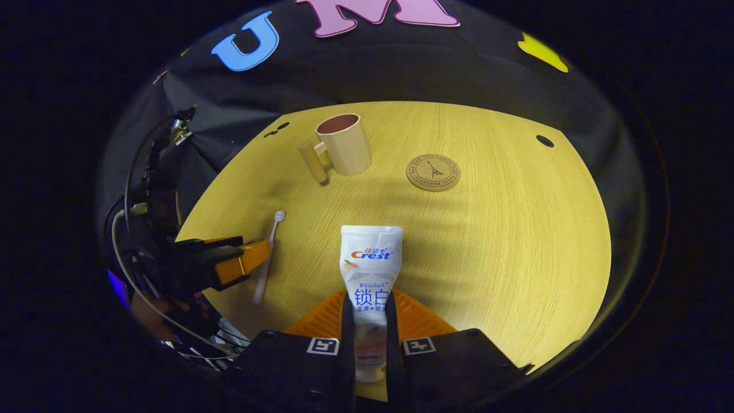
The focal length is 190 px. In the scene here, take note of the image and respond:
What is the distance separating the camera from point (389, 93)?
46.4cm

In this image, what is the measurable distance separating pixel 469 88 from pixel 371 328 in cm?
59.8

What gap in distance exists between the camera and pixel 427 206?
10.14 inches

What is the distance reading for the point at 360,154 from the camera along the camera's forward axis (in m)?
0.302

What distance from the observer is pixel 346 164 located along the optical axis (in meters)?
0.310

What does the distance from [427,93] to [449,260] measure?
1.697 ft

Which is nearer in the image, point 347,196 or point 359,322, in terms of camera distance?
point 359,322

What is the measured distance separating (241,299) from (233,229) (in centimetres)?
18.5

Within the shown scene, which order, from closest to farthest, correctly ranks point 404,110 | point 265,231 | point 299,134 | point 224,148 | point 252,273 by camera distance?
point 252,273, point 265,231, point 404,110, point 299,134, point 224,148

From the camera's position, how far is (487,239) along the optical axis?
0.206m

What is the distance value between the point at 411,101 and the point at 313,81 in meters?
0.342

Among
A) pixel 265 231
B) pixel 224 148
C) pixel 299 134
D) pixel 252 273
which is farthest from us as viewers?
pixel 224 148

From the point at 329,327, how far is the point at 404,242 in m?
0.168

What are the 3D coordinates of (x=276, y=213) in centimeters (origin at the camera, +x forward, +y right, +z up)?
(31.5, -17.0, -0.2)

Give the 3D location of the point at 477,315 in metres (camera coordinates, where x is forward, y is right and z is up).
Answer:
(0.155, 0.129, -0.138)

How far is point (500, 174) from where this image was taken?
25.7 cm

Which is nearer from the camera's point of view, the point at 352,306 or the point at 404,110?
the point at 352,306

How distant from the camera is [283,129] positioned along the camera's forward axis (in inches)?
22.64

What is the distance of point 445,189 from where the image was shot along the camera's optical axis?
0.864 feet

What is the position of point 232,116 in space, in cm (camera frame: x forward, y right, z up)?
(60.8, -67.4, 54.1)

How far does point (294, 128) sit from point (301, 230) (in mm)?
481

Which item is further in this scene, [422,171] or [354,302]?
[422,171]

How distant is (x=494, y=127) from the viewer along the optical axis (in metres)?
0.332
